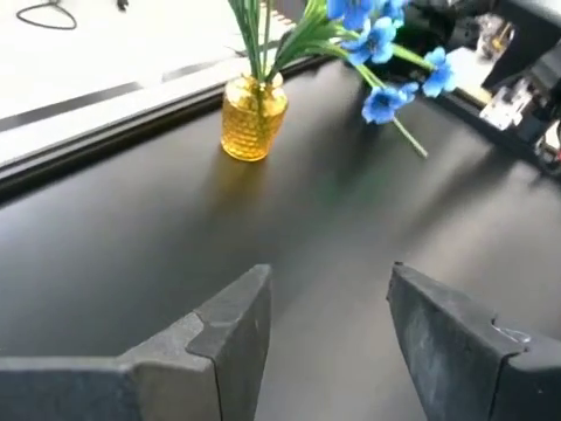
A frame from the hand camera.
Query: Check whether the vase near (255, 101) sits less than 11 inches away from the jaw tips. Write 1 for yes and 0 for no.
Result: 0
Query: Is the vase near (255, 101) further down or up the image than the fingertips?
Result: up
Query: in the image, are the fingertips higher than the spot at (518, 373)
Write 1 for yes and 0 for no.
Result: 1
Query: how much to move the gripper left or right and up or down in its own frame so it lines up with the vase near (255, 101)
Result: 2.3 inches to the left, then 1.2 inches up
